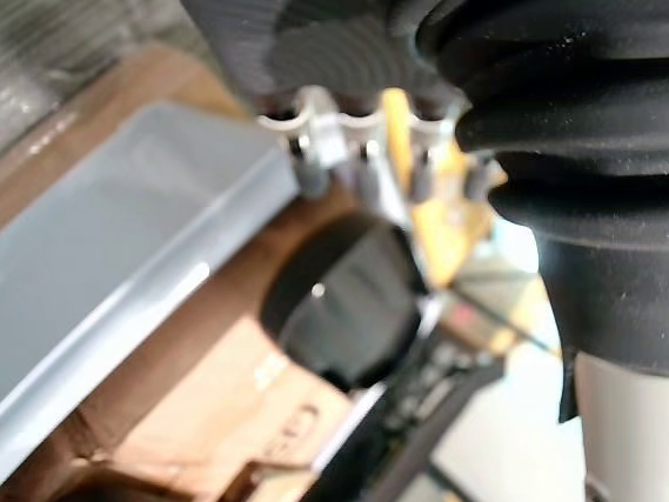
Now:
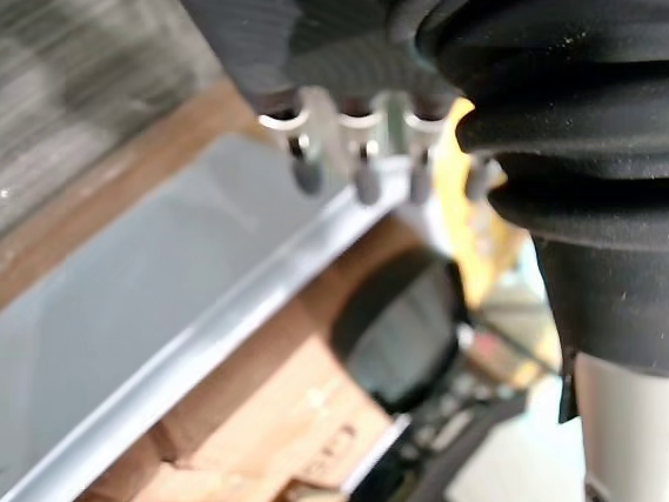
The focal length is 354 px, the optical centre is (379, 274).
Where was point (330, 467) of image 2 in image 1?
[295, 447]
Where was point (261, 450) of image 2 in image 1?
[203, 438]
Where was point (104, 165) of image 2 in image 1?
[26, 142]
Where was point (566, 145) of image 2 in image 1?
on the gripper
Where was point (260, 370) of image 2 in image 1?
[186, 355]
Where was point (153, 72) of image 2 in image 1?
[72, 34]
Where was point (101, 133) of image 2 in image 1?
[20, 106]
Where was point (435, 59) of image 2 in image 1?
on the gripper
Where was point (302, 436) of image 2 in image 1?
[252, 420]
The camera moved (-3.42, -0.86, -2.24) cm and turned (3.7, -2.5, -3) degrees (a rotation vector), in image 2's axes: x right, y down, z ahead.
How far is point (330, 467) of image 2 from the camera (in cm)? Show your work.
In image 1: (295, 447)
Lens distortion: small
With the camera's turn undone = (295, 447) rotated by (-3.7, 2.5, 3) degrees = (299, 470)
Shift in x = 299 - 330 = -31 px
Pixels from centre = 299 - 379 = -80 px
Depth = (focal length × move right - pixels from centre × move ahead) / shift = (354 × (-3.42) - (-80) × (-2.24)) / (-31) = (-1210.68 - 179.2) / (-31) = -1389.88 / (-31) = 44.8 cm
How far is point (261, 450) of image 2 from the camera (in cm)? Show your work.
In image 1: (203, 438)
Lens distortion: small
With the camera's turn undone = (203, 438) rotated by (-3.7, 2.5, 3) degrees = (208, 453)
Shift in x = 208 - 261 = -53 px
Pixels from centre = 208 - 379 = -171 px
Depth = (focal length × move right - pixels from centre × move ahead) / shift = (354 × (-3.42) - (-171) × (-2.24)) / (-53) = (-1210.68 - 383.04) / (-53) = -1593.72 / (-53) = 30.1 cm
